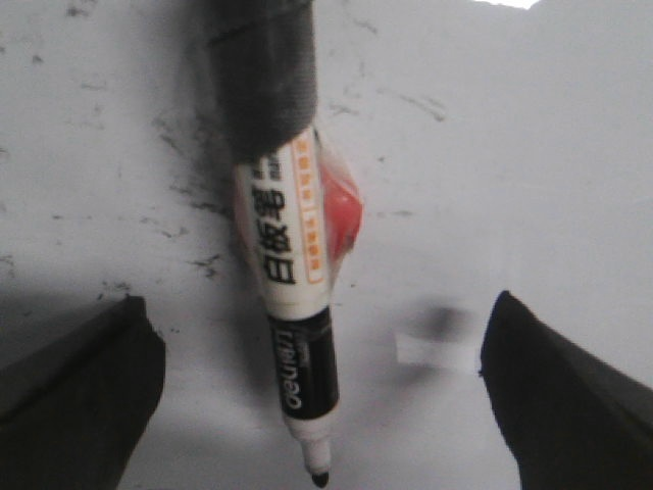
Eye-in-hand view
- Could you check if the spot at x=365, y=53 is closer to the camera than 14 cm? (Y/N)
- Y.
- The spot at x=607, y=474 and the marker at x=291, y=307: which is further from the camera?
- The marker at x=291, y=307.
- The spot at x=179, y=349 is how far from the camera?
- 14.1 cm.
